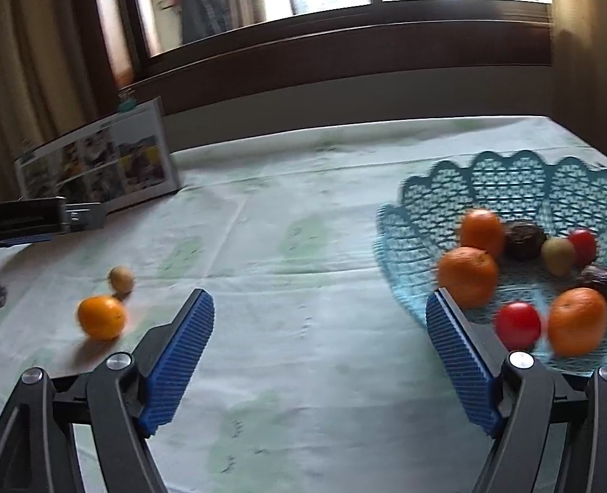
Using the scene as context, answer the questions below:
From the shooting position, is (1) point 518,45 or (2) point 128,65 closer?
(1) point 518,45

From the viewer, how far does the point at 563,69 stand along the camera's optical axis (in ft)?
1.778

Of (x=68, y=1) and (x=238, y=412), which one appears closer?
(x=238, y=412)

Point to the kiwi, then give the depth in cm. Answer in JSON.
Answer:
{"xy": [121, 279], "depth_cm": 27.2}

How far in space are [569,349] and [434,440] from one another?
0.275 ft

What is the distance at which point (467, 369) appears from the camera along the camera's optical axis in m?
0.079

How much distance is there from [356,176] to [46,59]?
3.051 feet

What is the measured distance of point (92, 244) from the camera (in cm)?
37.9

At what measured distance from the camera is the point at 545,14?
568 mm

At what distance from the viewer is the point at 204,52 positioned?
0.788 meters

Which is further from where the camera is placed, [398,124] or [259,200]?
[398,124]

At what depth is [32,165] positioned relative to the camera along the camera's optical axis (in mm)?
404

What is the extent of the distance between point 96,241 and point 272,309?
0.972 ft

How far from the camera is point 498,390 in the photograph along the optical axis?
67mm

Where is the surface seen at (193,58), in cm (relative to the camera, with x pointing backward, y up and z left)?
(-80.7, 52.6, 32.3)

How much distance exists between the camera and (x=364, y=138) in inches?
18.03

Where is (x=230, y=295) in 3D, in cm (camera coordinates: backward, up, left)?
(-25.8, -3.9, 5.7)

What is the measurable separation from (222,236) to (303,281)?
0.119 metres
